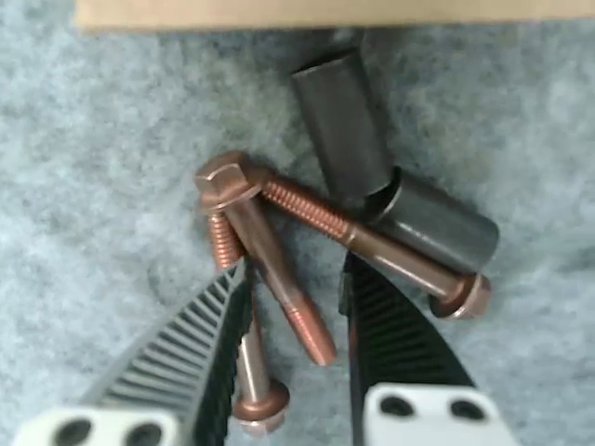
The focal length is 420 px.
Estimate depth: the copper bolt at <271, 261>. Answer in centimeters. Estimated at 12.6 centimetres.
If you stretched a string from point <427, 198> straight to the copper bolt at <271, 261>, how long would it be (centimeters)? Straight line: 4.8 centimetres.
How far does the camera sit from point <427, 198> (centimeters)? I'd estimate 11.5 centimetres.
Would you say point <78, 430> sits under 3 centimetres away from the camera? Nope
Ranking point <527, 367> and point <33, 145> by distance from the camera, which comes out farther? Point <527, 367>, it's more distant.
